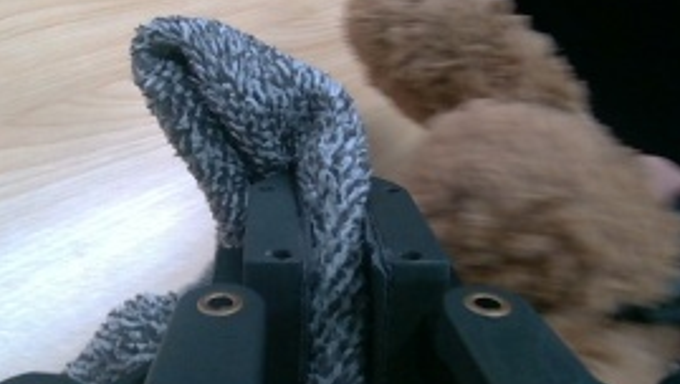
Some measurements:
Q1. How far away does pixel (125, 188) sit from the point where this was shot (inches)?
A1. 8.9 inches.

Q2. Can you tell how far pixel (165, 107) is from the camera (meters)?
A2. 0.112 meters.

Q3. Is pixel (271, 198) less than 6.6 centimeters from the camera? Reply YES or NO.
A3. NO.

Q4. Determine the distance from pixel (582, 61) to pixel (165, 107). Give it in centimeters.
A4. 57.6 centimeters.

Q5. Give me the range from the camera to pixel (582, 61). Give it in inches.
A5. 23.6 inches.

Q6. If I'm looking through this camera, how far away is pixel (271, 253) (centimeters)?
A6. 8.4 centimeters.

